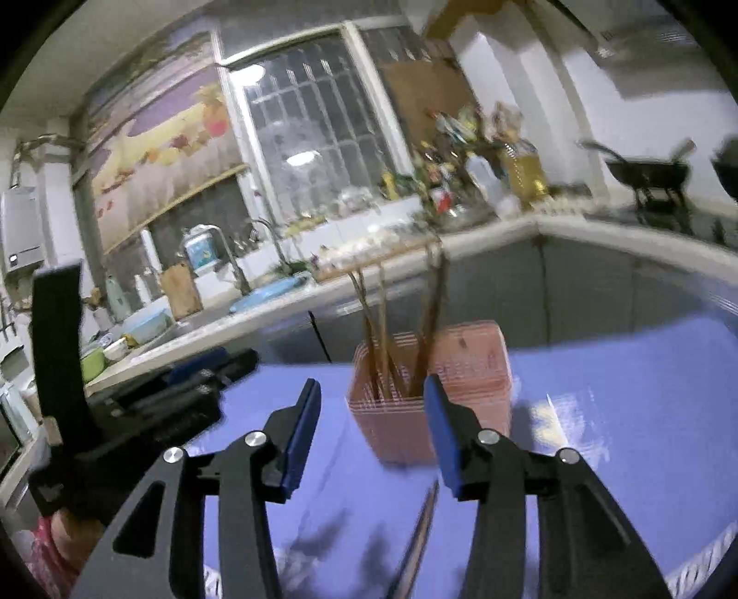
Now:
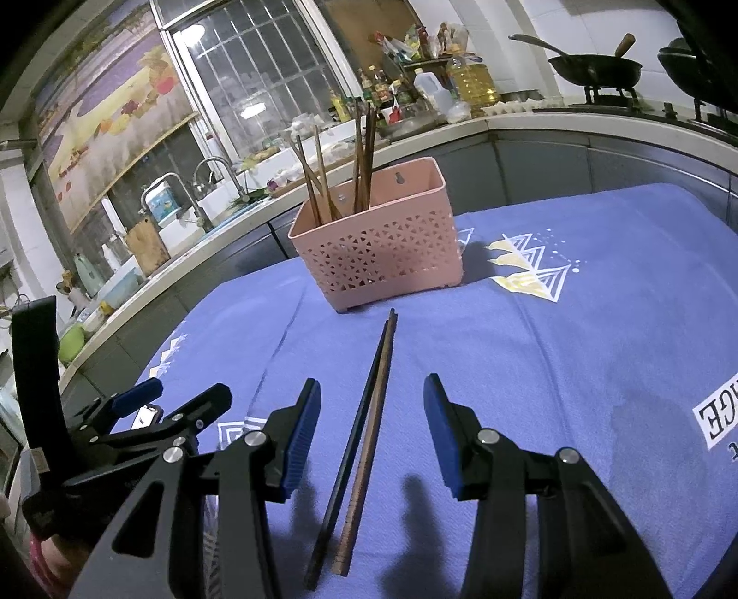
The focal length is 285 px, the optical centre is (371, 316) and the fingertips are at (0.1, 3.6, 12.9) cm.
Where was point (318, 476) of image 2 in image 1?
out of view
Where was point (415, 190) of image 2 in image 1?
[475, 357]
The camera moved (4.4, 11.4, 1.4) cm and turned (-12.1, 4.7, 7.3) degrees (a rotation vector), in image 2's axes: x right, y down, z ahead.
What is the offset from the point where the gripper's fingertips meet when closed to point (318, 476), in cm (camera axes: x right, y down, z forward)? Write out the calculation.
In image 1: out of view, so can't triangulate
Estimated depth ≈ 18.3 cm
Right of the camera ≈ -3.9 cm
Down from the camera ≈ 11.8 cm
Offset = (right, down, depth) - fingertips = (-3.9, 11.8, 18.3) - (0.1, 3.6, 12.9) = (-4.0, 8.2, 5.4) cm
If I closed now, would that point be between the fingertips? no
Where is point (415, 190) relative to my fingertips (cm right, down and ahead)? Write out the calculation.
In image 1: (475, 357)
Lens distortion: too large to triangulate
Estimated depth ≈ 31.2 cm
Right of the camera ≈ 5.2 cm
Down from the camera ≈ -14.9 cm
Offset = (right, down, depth) - fingertips = (5.2, -14.9, 31.2) - (0.1, 3.6, 12.9) = (5.1, -18.5, 18.3) cm
If I closed now, would that point be between the fingertips? no
